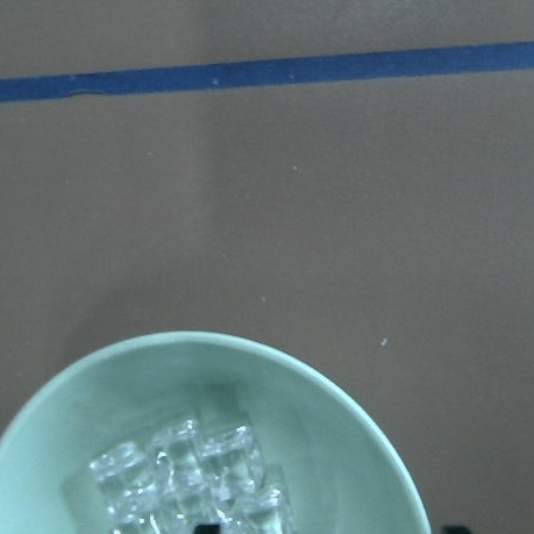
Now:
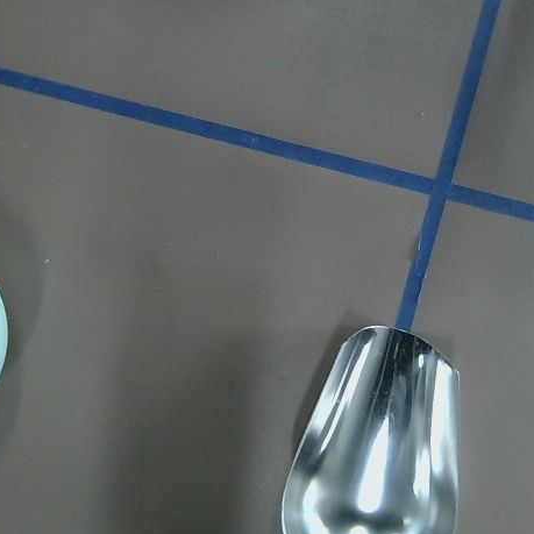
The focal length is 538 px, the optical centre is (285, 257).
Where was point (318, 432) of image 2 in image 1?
out of view
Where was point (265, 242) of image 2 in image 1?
out of view
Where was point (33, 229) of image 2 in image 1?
[347, 297]
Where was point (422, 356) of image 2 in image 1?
out of view
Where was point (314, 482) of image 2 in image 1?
out of view
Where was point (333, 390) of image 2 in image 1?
out of view
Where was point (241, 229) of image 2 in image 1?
out of view
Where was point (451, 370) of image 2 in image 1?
out of view
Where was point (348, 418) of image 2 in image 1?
out of view
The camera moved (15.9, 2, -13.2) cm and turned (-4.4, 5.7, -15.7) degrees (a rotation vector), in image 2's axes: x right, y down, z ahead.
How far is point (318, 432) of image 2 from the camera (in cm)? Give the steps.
In image 1: out of view, so can't triangulate
Depth by eye ~ 31.8 cm
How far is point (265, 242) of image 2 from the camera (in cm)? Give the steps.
In image 1: out of view, so can't triangulate
Depth by eye ~ 33.3 cm
